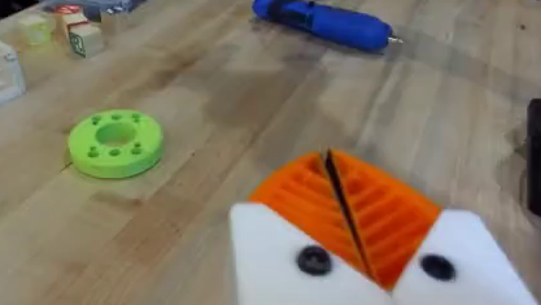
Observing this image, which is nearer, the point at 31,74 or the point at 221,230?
the point at 221,230

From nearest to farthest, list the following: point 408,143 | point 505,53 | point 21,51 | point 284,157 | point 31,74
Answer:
point 284,157
point 408,143
point 31,74
point 21,51
point 505,53

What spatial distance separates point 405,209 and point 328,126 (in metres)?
0.368

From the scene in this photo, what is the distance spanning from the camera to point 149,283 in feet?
1.082

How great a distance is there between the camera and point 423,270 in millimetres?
117

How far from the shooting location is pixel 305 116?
20.43 inches

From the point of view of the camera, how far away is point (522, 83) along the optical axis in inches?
24.20

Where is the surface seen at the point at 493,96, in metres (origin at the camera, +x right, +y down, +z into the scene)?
(0.257, -0.065, 0.586)

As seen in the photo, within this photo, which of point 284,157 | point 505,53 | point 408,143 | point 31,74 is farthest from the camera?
point 505,53

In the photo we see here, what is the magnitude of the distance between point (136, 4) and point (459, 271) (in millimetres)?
700

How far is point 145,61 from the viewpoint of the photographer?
1.922 feet

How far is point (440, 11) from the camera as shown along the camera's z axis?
2.606ft

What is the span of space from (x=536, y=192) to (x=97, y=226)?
0.372m

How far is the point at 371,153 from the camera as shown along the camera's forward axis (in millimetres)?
475

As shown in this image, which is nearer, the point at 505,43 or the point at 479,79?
the point at 479,79

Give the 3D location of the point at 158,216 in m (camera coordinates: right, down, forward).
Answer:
(-0.092, 0.052, 0.381)

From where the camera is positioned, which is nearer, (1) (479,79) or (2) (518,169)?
(2) (518,169)

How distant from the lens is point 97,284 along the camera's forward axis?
0.323 meters

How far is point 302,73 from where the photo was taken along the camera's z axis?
0.593m

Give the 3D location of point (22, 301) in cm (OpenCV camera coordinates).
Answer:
(-16.8, 10.2, 30.5)

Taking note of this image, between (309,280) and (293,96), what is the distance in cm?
44.9

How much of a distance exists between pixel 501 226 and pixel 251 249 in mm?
353

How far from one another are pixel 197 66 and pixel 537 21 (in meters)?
0.546
